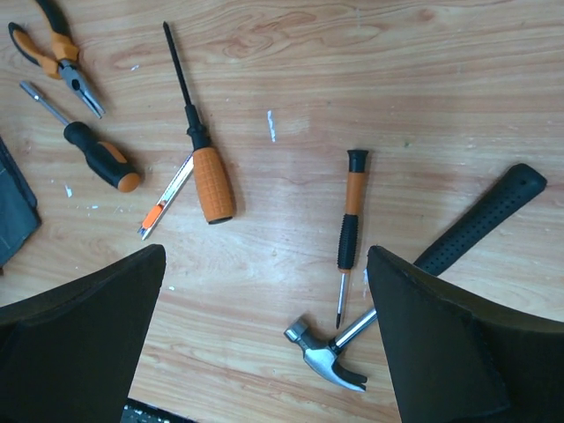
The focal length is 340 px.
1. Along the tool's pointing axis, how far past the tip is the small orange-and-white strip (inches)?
Approx. 5.3 inches.
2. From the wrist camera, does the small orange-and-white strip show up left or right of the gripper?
Left.
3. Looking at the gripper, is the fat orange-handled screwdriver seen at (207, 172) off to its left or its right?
Left.
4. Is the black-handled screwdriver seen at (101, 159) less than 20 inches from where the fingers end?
Yes.
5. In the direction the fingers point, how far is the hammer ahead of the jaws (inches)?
Approx. 2.3 inches.
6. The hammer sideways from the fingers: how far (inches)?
Right: 5.5 inches.
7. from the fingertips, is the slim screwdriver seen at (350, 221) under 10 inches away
Yes.
